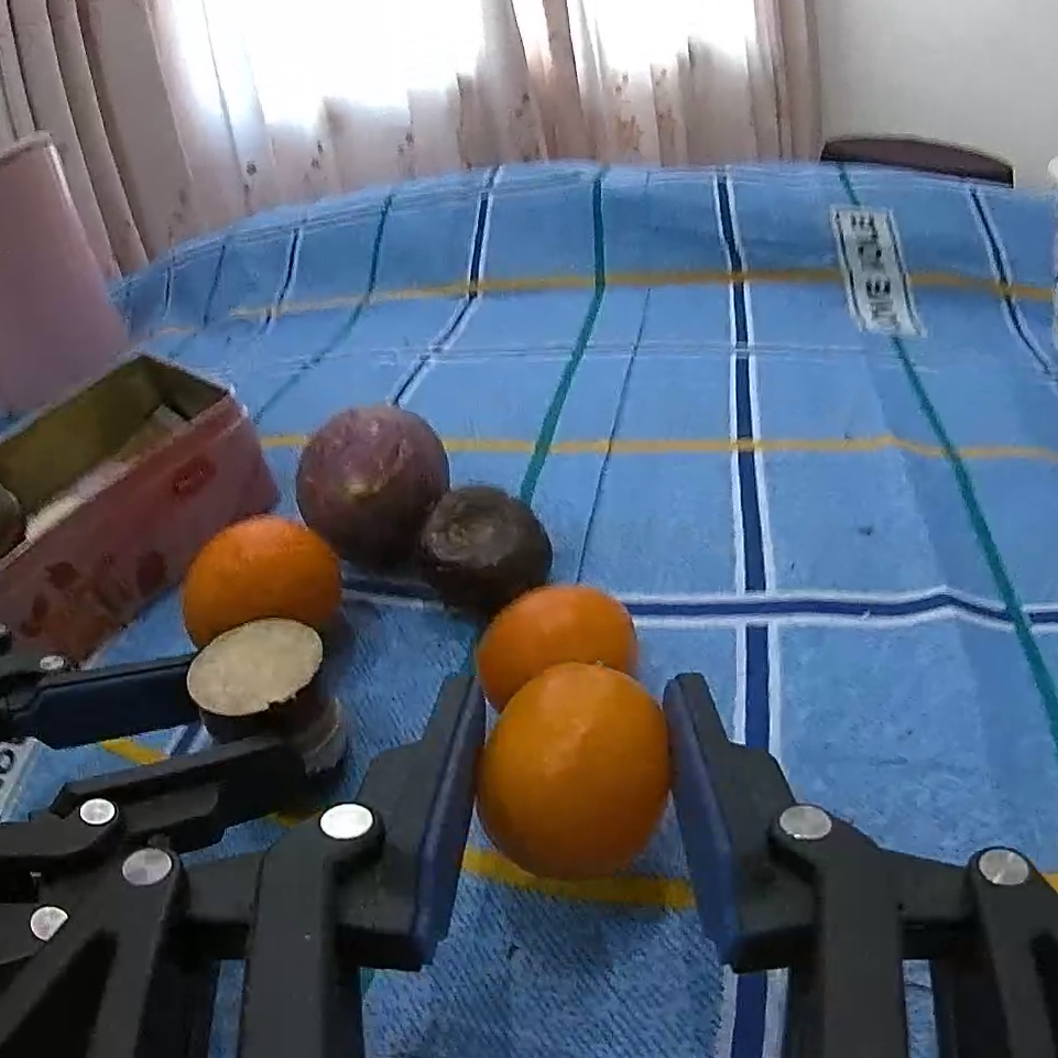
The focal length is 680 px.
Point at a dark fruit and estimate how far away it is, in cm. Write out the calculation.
Pixel: (483, 542)
Endpoints: (427, 581), (533, 513)
Size in pixels = sqrt((533 - 427)^2 + (581 - 513)^2) = 126 px
Physical size ≈ 3.5 cm
Distance from the camera = focal length * physical size / size in pixels = 680 * 3.5 / 126 = 18.9 cm
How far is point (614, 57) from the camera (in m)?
1.401
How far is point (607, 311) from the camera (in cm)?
34.1
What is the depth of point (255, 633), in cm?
14.7
